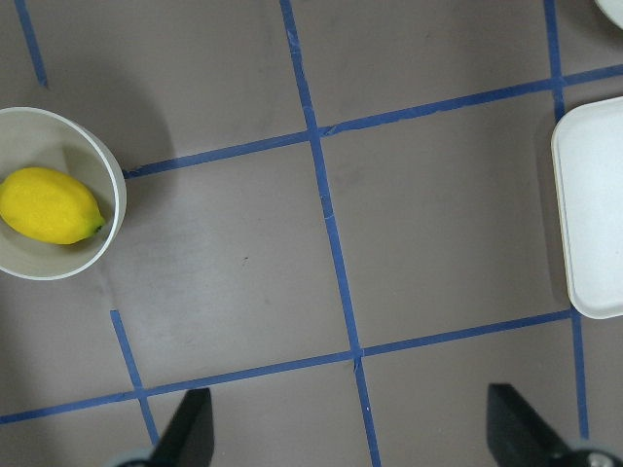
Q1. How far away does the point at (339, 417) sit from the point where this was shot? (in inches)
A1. 20.2 in

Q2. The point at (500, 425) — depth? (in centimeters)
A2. 13.4 cm

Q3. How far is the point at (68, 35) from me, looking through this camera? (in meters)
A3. 0.425 m

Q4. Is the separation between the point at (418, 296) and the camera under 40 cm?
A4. No

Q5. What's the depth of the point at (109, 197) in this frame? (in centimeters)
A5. 45.7 cm

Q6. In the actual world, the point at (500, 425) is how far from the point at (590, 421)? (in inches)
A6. 19.2 in

